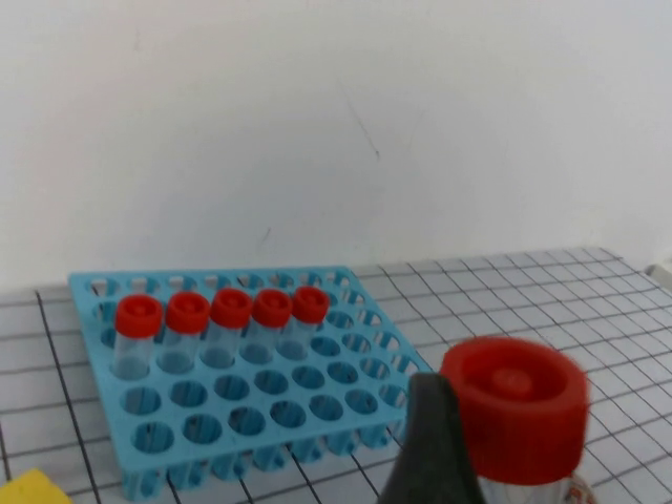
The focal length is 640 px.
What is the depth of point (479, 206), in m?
0.819
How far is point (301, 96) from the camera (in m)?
0.598
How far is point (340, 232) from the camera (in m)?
0.721
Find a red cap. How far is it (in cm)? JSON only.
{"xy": [139, 315], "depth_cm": 43.2}
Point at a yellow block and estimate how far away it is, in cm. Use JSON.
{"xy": [32, 488], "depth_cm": 38.0}
